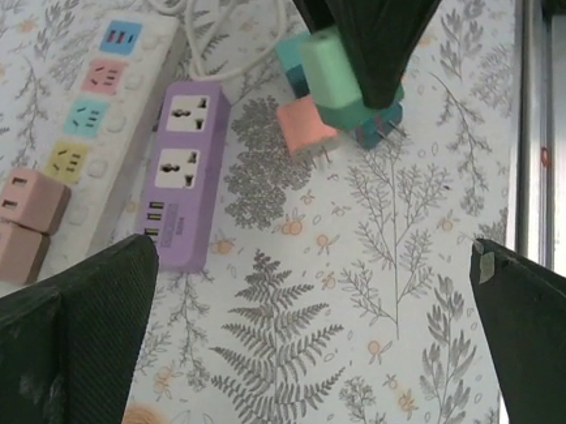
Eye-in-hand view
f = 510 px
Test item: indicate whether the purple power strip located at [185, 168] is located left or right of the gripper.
Looks like left.
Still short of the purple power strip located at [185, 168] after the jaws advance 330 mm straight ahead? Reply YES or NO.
NO
